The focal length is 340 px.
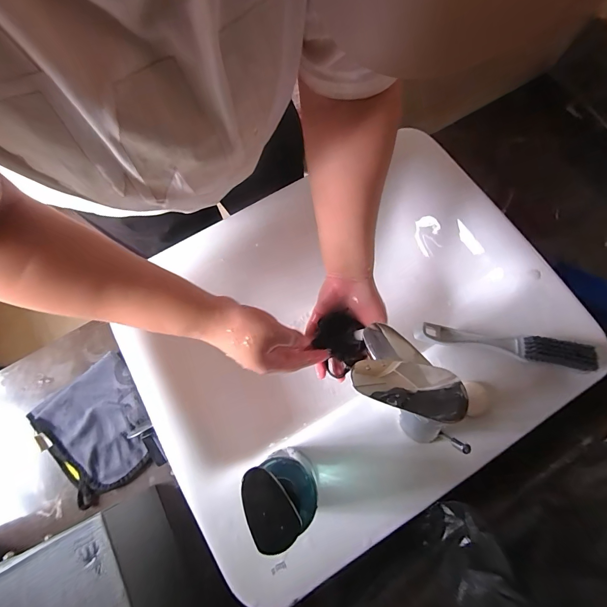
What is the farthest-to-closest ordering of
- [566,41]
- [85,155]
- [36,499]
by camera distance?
[36,499], [566,41], [85,155]

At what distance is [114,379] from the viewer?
523 mm

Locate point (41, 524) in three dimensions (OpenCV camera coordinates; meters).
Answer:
(-0.365, 0.305, 0.488)

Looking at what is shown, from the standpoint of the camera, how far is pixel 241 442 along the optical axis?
434mm

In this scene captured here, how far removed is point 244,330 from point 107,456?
317 mm

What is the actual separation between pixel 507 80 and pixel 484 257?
1.656 feet

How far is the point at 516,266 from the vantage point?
478mm

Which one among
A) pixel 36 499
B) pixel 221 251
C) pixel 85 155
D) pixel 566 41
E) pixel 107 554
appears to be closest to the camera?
pixel 85 155

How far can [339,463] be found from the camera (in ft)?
1.365

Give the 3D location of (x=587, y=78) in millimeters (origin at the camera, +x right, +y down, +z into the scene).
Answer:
(537, -428, 639)

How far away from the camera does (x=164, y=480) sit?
496 millimetres

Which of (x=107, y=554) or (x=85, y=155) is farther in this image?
(x=107, y=554)

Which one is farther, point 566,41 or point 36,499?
point 36,499

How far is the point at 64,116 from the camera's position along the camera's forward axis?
0.185 metres

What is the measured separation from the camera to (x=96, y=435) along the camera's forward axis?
19.64 inches

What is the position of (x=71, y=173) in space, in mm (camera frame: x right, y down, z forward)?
(-153, -87, 222)

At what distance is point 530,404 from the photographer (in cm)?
41.7

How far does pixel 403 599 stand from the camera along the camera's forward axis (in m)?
0.335

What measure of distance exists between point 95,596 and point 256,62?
488mm

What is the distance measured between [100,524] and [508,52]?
104.5 cm

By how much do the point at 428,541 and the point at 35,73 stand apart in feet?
1.663

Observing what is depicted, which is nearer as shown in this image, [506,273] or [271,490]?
[271,490]

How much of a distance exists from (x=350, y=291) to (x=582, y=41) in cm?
67.7
